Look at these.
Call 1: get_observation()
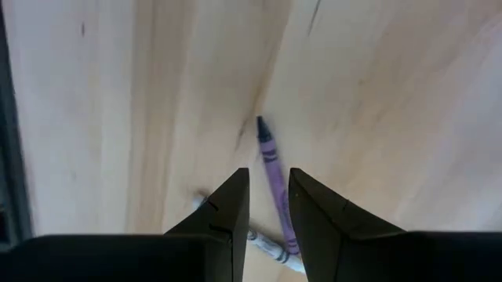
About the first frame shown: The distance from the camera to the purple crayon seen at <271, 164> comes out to 0.14 m.
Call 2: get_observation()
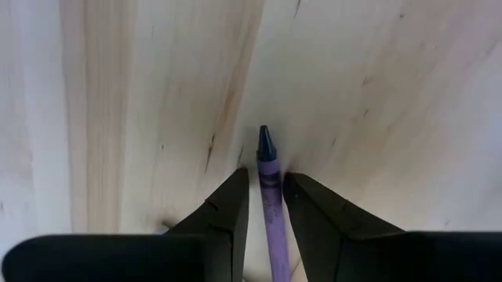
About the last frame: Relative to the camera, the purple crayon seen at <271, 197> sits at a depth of 0.10 m.
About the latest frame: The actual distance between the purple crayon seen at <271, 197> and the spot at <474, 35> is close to 0.09 m.
